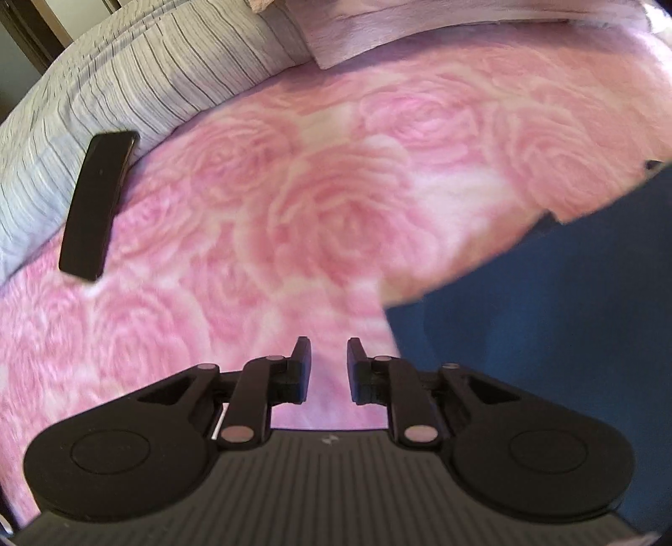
Tell me how far into the scene the navy blue garment at (546, 302) sits, measured from the camera. [meters] Return JSON.
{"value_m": 0.150}
Tell me how far into the scene the surface at (410, 504) sits, measured from the camera. [meters] Return JSON.
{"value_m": 0.043}
Tell me how far into the scene the pink rose-patterned bedspread at (293, 209) sits, measured from the camera. [meters] Return JSON.
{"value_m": 0.199}
Tell me how far into the scene the black phone at (98, 204) sits, measured from the camera. [meters] Return JSON.
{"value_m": 0.217}
Tell me how far into the scene the grey striped pillow at (125, 84) sits, measured from the camera. [meters] Return JSON.
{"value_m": 0.221}
